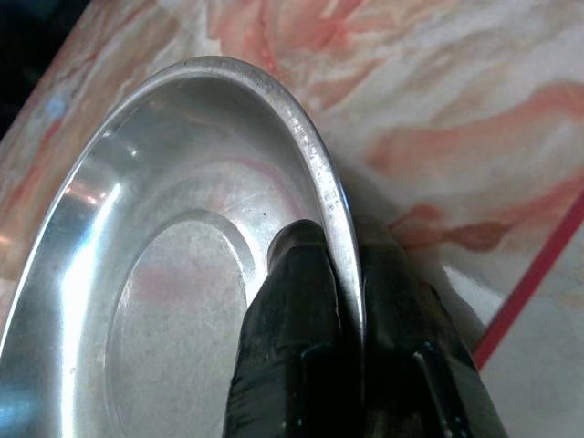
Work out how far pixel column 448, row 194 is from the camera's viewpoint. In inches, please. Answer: 4.3 in
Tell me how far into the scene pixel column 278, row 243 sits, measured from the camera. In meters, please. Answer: 0.088 m
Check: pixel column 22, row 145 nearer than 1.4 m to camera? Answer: yes
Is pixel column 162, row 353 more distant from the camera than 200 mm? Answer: no
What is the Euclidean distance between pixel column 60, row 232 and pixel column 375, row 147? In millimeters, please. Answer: 165 mm
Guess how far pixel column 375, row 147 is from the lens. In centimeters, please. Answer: 13.4 cm
